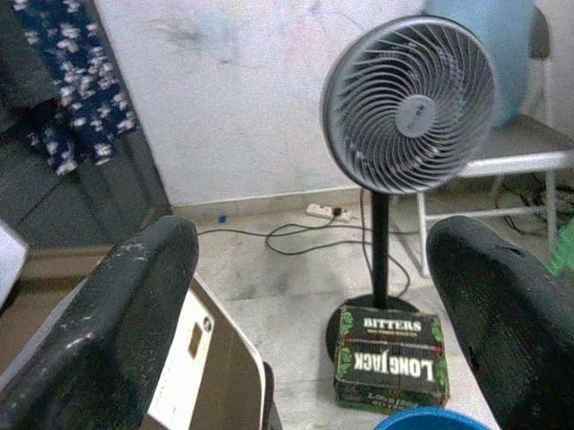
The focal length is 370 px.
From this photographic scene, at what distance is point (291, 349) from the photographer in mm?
976

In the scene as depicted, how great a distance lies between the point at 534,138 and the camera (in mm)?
1009

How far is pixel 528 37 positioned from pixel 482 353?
127.1 cm

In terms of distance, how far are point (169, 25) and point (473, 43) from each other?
0.931m

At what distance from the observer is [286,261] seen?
1239 mm

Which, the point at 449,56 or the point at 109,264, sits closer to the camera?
the point at 109,264

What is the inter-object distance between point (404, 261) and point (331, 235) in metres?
0.275

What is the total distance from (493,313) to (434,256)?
29mm

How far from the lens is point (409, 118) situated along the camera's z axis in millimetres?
532

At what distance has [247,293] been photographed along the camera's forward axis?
114.2 cm

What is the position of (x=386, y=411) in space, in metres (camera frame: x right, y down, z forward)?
(0.212, 0.439, 0.812)

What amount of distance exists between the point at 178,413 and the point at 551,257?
1.148 m

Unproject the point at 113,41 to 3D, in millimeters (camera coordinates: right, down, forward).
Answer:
(-548, -536, 1126)

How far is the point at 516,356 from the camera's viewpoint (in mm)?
65

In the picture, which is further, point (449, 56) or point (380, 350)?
point (380, 350)

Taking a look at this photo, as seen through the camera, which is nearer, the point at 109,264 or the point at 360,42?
the point at 109,264

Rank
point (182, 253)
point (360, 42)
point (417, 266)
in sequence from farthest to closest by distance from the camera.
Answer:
1. point (417, 266)
2. point (360, 42)
3. point (182, 253)

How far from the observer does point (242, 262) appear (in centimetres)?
125.3

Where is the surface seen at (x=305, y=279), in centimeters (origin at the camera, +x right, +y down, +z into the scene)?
(4.7, 20.5, 117.0)

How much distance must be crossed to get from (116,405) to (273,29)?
1.229 meters

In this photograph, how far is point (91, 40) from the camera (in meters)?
0.888

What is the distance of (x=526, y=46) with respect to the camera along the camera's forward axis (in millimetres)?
1044

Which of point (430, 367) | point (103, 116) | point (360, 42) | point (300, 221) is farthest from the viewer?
point (300, 221)
